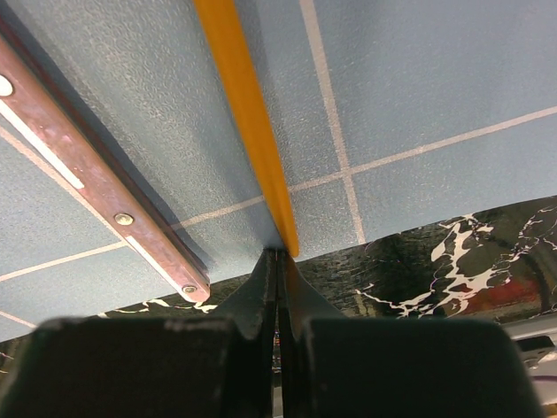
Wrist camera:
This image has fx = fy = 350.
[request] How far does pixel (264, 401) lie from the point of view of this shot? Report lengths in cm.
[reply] Approximately 6.5 cm.
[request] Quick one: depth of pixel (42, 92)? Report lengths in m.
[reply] About 0.077 m.
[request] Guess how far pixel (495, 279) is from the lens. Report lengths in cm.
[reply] It's roughly 20.0 cm from the lens.
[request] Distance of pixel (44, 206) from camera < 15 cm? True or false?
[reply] true
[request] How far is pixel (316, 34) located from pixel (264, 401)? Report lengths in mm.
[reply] They're about 80 mm apart.
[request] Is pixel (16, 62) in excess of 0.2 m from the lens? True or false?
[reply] false
